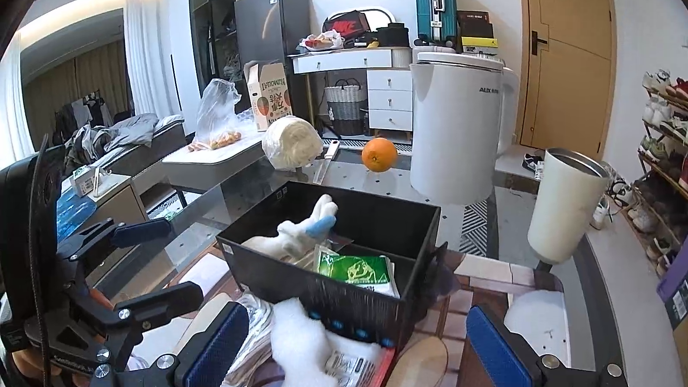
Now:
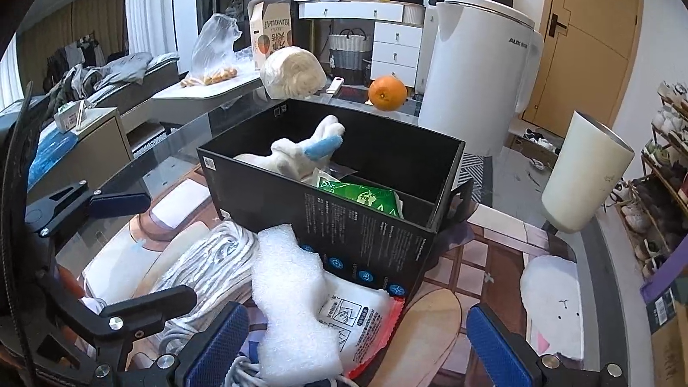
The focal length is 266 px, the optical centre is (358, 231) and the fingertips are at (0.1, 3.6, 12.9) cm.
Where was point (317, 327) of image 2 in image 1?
[323, 375]
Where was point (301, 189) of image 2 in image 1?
[303, 273]
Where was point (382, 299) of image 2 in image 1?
[375, 351]
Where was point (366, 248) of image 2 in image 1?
[357, 313]
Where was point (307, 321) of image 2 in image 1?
[315, 371]
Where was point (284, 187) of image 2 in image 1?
[290, 270]
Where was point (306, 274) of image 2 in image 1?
[312, 337]
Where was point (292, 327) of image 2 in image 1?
[303, 376]
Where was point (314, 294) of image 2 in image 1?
[319, 352]
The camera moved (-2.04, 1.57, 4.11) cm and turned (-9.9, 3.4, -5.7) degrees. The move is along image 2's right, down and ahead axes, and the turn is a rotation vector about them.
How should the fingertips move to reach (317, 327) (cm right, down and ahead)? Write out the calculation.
Same point in image 1: (323, 375)
Lens distortion: too large to triangulate
Estimated depth ≈ 11.2 cm
Right of the camera ≈ -1.8 cm
Down from the camera ≈ 4.2 cm
From the fingertips = (right, down, depth) - fingertips = (-1.8, 4.2, 11.2) - (0.1, 3.6, 12.9) = (-1.9, 0.6, -1.7) cm
Is that point where the fingertips would close? yes
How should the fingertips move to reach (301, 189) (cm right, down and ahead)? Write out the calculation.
Same point in image 1: (303, 273)
Lens distortion: small
With the camera's turn undone = (303, 273) rotated by (9.9, -3.4, 5.7) degrees = (285, 221)
Shift in y = 221 - 189 = 32 px
Pixels from centre = 221 - 231 = -10 px
Depth = (focal length * move down - pixels from centre * move ahead) / shift = (266 * 1.57 - (-10) * 4.11) / 32 = (417.62 - (-41.1)) / 32 = 458.72 / 32 = 14.3 cm
Right of the camera = (x - centre x) * depth / focal length = (301 - 358) * 14.3 / 266 = -3.1 cm
Down from the camera = (y - centre y) * depth / focal length = (189 - 231) * 14.3 / 266 = -2.3 cm
From the fingertips = (right, down, depth) - fingertips = (-3.1, -2.3, 14.3) - (0.1, 3.6, 12.9) = (-3.2, -5.9, 1.4) cm
Is that point where the fingertips would close? no
